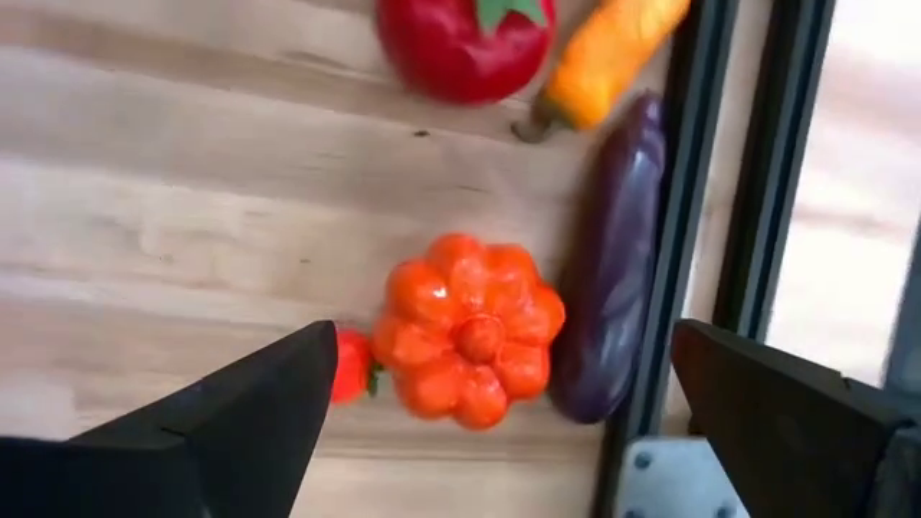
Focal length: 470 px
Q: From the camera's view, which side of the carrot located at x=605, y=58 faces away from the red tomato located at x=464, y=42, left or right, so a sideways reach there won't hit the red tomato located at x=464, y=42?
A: right
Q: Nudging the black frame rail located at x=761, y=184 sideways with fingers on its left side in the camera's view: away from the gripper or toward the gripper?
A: away from the gripper
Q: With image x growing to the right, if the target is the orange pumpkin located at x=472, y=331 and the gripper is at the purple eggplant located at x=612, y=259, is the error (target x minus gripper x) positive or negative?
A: negative
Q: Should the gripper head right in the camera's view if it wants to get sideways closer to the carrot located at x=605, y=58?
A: yes
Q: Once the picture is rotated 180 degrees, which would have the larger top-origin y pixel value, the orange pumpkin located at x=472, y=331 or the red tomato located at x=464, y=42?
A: the red tomato
